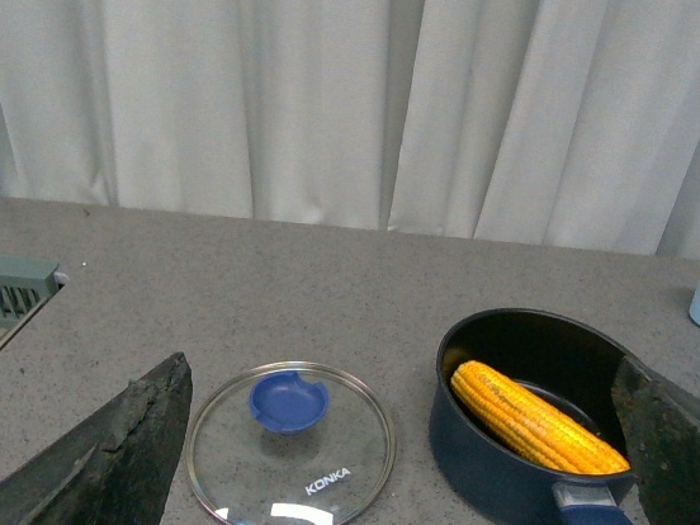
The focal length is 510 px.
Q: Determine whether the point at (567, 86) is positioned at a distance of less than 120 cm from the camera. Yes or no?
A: yes
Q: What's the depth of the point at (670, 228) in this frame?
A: approx. 73 cm
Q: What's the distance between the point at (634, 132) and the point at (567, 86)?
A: approx. 12 cm
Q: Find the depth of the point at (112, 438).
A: approx. 7 cm
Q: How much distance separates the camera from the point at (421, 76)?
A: approx. 61 cm
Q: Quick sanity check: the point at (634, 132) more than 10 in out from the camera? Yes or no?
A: yes
